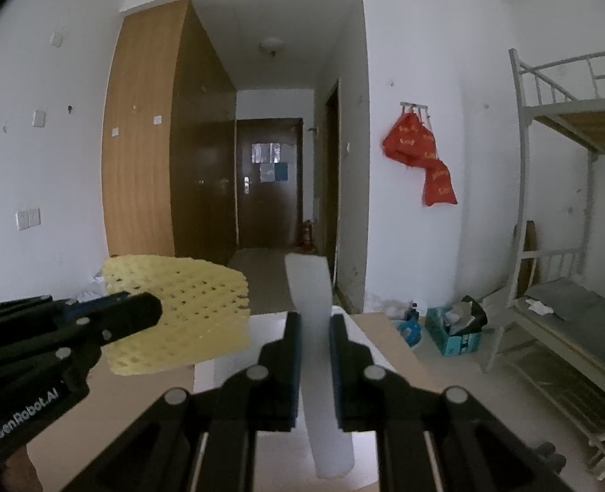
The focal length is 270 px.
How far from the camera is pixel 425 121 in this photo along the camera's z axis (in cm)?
144.8

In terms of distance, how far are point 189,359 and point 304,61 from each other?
331.2cm

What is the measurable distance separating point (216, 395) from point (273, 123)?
4.112m

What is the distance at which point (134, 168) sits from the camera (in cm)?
147.5

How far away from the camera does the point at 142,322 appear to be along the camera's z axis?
0.115 metres

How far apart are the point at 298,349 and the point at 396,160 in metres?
1.583

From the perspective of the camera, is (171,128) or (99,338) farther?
(171,128)

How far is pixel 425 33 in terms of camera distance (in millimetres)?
1280

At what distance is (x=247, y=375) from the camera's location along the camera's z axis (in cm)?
7.4

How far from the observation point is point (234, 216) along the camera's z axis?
3.918m

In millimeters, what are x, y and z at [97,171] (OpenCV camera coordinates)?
(-1404, -514, 1396)

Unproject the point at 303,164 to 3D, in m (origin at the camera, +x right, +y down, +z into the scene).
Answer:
(0.004, -1.211, 3.876)

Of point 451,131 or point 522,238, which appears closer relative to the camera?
point 522,238

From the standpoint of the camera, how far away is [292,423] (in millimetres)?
63

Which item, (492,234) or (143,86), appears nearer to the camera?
(143,86)

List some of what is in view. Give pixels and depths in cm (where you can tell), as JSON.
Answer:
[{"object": "white foam strip", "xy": [316, 348], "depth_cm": 10.8}, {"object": "metal bunk bed", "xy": [578, 216]}, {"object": "box", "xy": [270, 326], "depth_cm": 28.3}]

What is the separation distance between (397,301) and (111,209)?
2.082 meters

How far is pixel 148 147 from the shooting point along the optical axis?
1454 millimetres
